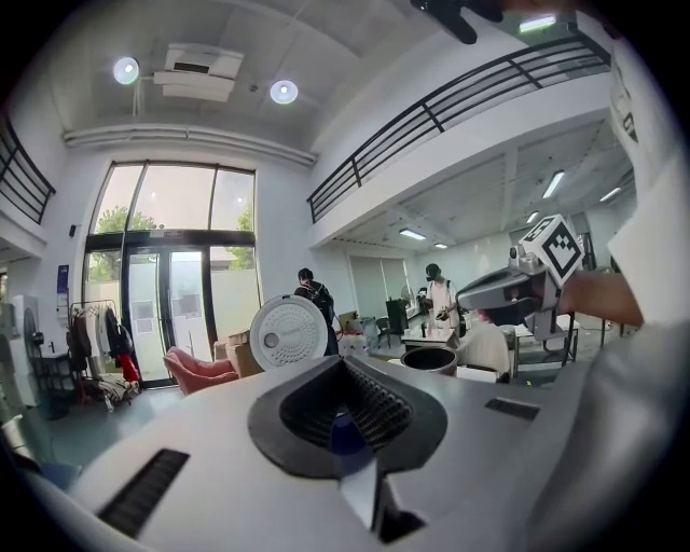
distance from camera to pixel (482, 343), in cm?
88.0
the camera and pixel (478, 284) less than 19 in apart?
yep
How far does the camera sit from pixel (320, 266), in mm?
3769
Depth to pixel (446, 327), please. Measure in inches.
74.5
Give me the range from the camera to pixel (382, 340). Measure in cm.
413.8
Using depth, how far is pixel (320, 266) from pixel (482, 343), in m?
3.305
